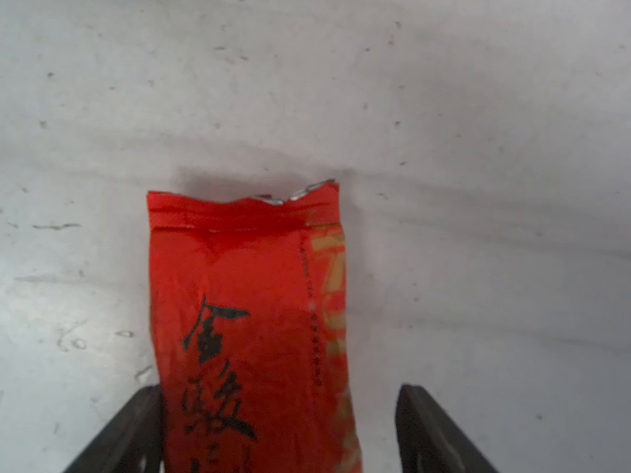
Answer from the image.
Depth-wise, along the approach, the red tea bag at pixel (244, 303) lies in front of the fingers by 0.5cm.
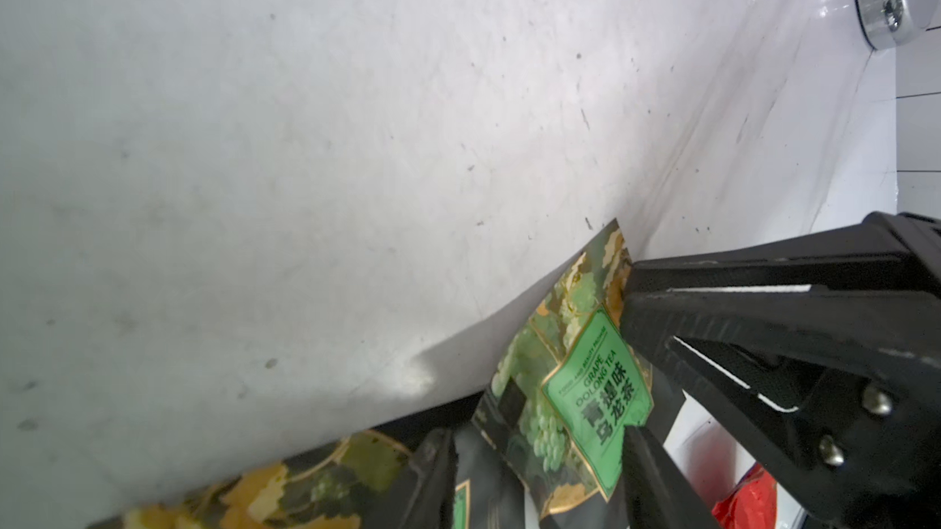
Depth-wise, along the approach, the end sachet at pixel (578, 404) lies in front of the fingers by 1.7cm.
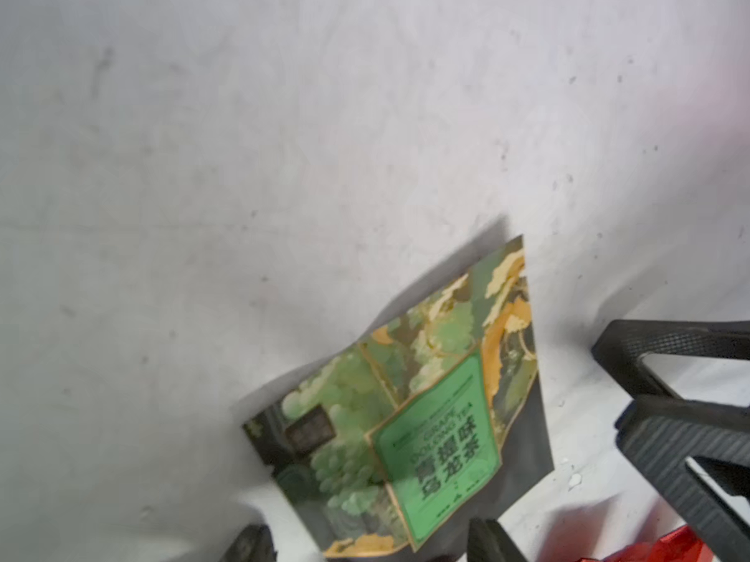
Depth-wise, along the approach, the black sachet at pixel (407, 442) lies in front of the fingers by 1.8cm.
